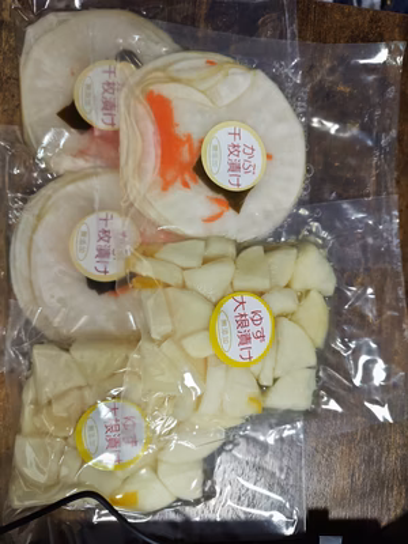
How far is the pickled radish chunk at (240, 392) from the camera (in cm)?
24.5
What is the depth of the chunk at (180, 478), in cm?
24.8
